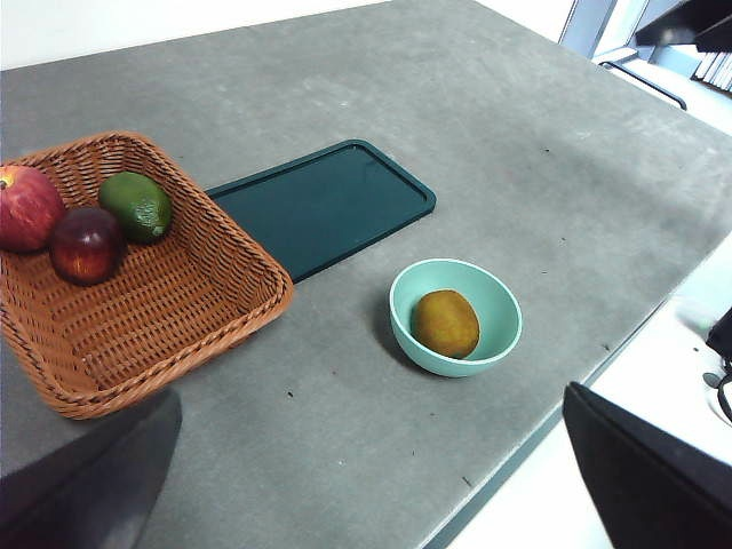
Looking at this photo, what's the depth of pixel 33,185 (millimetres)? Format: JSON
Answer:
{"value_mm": 447}
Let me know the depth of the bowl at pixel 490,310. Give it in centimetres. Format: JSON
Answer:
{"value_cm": 49.3}
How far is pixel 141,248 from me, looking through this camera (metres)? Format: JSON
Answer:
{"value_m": 0.504}
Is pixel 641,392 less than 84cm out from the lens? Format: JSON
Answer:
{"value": true}
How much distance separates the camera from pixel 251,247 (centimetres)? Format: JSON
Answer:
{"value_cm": 45.3}
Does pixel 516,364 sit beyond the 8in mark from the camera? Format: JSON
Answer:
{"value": true}
